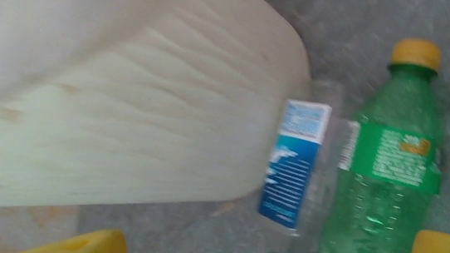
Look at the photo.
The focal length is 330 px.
How far is the bottle at (390, 174) from where the picture was taken?
about 18.4cm

Jaw opening for the yellow cap at (418, 52)?
about 1.7cm

Tell me the actual length of the yellow cap at (418, 52).
about 3.0cm

What's the camera's distance to the yellow cap at (418, 52)?
about 20.8cm

